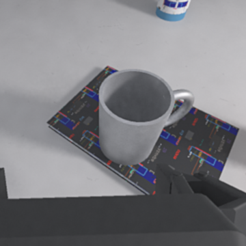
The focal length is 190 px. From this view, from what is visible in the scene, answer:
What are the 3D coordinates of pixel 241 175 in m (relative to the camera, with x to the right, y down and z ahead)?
(0.133, 0.060, 0.242)

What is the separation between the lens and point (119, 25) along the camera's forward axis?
39.9cm

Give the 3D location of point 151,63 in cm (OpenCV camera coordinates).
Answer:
(4.6, -10.2, 34.0)

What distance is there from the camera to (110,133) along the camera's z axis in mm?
176

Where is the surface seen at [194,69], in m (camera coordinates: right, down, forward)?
(0.116, -0.089, 0.340)

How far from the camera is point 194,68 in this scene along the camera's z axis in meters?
0.343

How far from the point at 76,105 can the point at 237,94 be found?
24.0 centimetres

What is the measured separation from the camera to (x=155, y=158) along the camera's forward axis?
22.9 cm

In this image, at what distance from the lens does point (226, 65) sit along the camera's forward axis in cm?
35.2

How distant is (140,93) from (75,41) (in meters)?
0.218

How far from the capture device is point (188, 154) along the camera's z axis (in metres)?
0.237

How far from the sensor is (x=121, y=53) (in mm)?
349

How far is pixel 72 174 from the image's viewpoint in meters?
0.218

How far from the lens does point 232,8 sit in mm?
469
